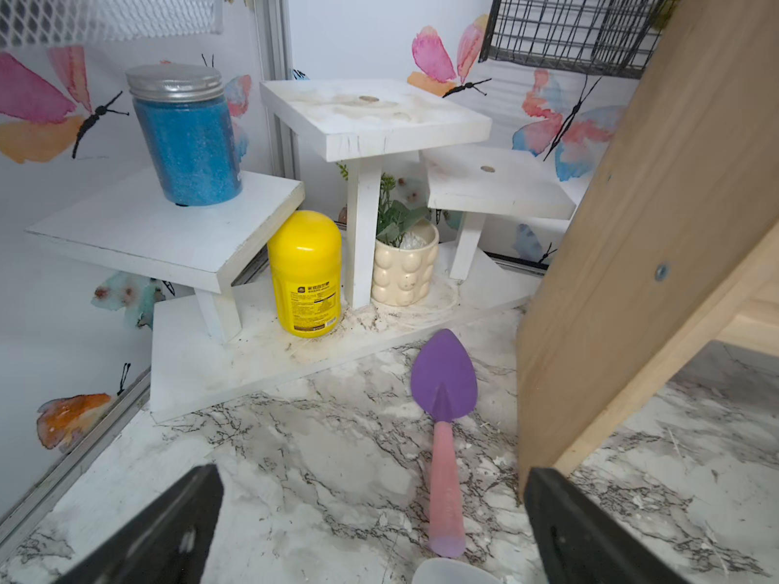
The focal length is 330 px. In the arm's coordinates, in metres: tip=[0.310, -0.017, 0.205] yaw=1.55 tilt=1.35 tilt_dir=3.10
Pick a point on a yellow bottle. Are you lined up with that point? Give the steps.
Yellow bottle: at (305, 273)
Going straight down, the gripper lands: below the image
Offset right in the image ≈ -0.055 m
Offset up in the image ≈ 0.211 m
Image right, in the arm's axes = (cos(yaw), sin(yaw)) = (cos(1.55), sin(1.55)) = (0.021, 1.000)
Image up, in the arm's axes = (-sin(yaw), cos(yaw)) = (-1.000, 0.021)
Move = offset right × image right + offset up × image up = -0.055 × (0.021, 1.000) + 0.211 × (-1.000, 0.021) = (-0.212, -0.051) m
Target = tip + move = (0.310, -0.017) + (-0.212, -0.051) = (0.098, -0.068) m
Distance to move = √((-0.212)² + (-0.051)²) = 0.218 m
Lined up (within 0.02 m)? 0.218 ≥ 0.02, so no
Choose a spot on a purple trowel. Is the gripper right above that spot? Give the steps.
Purple trowel: at (444, 384)
Going straight down, the gripper lands: below the image
Offset right in the image ≈ 0.094 m
Offset up in the image ≈ 0.174 m
Image right, in the arm's axes = (cos(yaw), sin(yaw)) = (cos(1.55), sin(1.55)) = (0.021, 1.000)
Image up, in the arm's axes = (-sin(yaw), cos(yaw)) = (-1.000, 0.021)
Move = offset right × image right + offset up × image up = 0.094 × (0.021, 1.000) + 0.174 × (-1.000, 0.021) = (-0.172, 0.098) m
Target = tip + move = (0.310, -0.017) + (-0.172, 0.098) = (0.138, 0.081) m
Distance to move = √((-0.172)² + 0.098²) = 0.198 m
Lined up (within 0.02 m)? 0.198 ≥ 0.02, so no
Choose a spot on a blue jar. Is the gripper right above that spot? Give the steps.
Blue jar: at (186, 136)
Going straight down, the gripper lands: below the image
Offset right in the image ≈ -0.138 m
Offset up in the image ≈ 0.212 m
Image right, in the arm's axes = (cos(yaw), sin(yaw)) = (cos(1.55), sin(1.55)) = (0.021, 1.000)
Image up, in the arm's axes = (-sin(yaw), cos(yaw)) = (-1.000, 0.021)
Move = offset right × image right + offset up × image up = -0.138 × (0.021, 1.000) + 0.212 × (-1.000, 0.021) = (-0.215, -0.134) m
Target = tip + move = (0.310, -0.017) + (-0.215, -0.134) = (0.095, -0.151) m
Distance to move = √((-0.215)² + (-0.134)²) = 0.253 m
Lined up (within 0.02 m)? 0.253 ≥ 0.02, so no
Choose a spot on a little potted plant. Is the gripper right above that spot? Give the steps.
Little potted plant: at (404, 269)
Going straight down, the gripper lands: below the image
Offset right in the image ≈ 0.048 m
Offset up in the image ≈ 0.272 m
Image right, in the arm's axes = (cos(yaw), sin(yaw)) = (cos(1.55), sin(1.55)) = (0.021, 1.000)
Image up, in the arm's axes = (-sin(yaw), cos(yaw)) = (-1.000, 0.021)
Move = offset right × image right + offset up × image up = 0.048 × (0.021, 1.000) + 0.272 × (-1.000, 0.021) = (-0.271, 0.054) m
Target = tip + move = (0.310, -0.017) + (-0.271, 0.054) = (0.039, 0.037) m
Distance to move = √((-0.271)² + 0.054²) = 0.276 m
Lined up (within 0.02 m)? 0.276 ≥ 0.02, so no
